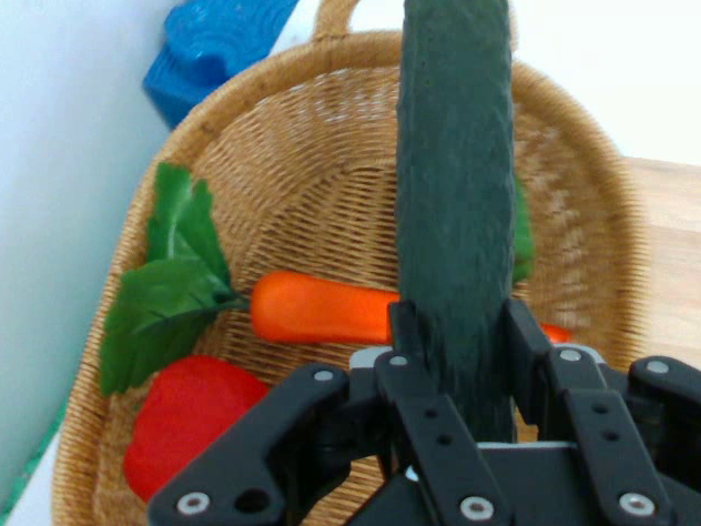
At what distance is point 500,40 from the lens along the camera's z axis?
6.68 inches

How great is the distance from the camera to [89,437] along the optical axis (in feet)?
1.096

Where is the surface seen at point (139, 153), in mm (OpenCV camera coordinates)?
(-177, -92, 565)

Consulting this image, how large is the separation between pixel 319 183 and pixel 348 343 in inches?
4.09

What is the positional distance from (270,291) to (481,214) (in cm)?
22.3

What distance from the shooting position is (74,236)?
50.3 cm

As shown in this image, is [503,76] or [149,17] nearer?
[503,76]

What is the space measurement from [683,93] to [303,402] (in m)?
0.414

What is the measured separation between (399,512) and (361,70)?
34.6 centimetres

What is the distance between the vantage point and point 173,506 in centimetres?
9.3

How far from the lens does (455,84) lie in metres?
0.167

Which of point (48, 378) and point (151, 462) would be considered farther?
point (48, 378)

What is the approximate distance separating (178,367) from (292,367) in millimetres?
73

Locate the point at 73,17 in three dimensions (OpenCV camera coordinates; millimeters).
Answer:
(-190, -169, 466)

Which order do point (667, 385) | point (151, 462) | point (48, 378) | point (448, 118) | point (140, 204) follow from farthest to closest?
point (48, 378) → point (140, 204) → point (151, 462) → point (448, 118) → point (667, 385)

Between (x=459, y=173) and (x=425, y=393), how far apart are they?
0.066 metres

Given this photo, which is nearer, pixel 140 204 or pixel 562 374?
pixel 562 374

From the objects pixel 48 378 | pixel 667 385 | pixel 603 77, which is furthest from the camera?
pixel 48 378

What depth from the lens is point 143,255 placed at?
0.358 m

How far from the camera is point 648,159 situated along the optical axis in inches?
16.86

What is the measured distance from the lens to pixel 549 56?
458mm

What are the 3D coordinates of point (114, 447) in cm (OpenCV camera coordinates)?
(-12.2, 9.6, 34.9)

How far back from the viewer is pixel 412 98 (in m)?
0.174
